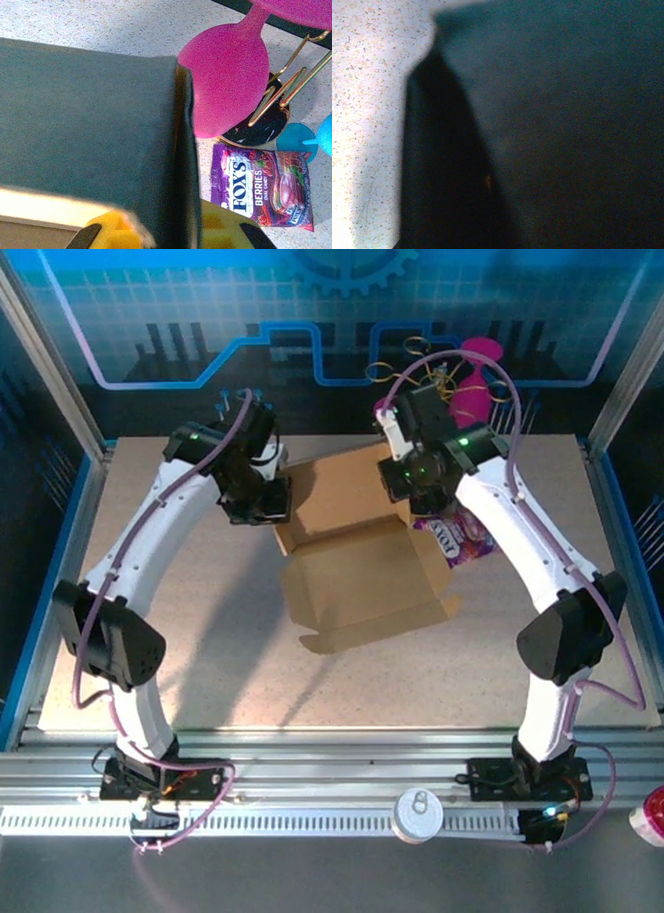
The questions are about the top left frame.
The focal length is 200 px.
With the gripper as reference, the pink goblet @ (228, 88) sits to the right.
Moving straight along its axis, the tool tip reaches the level of the pink goblet @ (228, 88) after 6.0cm.
In the wrist camera frame, the gripper points at the pink goblet @ (228, 88) by going up.
